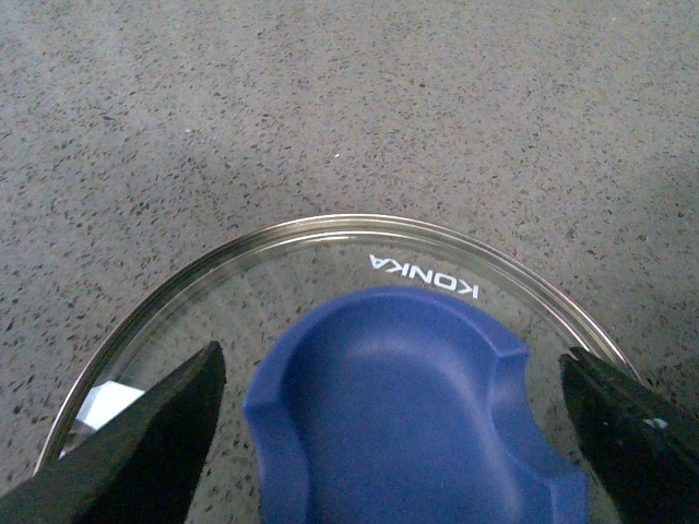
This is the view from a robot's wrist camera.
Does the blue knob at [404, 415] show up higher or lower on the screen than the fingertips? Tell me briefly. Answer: In the frame, the blue knob at [404, 415] appears lower than the fingertips.
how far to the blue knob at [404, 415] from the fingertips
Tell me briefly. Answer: Distance from the fingertips to the blue knob at [404, 415]: 2cm.
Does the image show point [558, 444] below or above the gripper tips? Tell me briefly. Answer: Point [558, 444] appears below the gripper tips in the image.
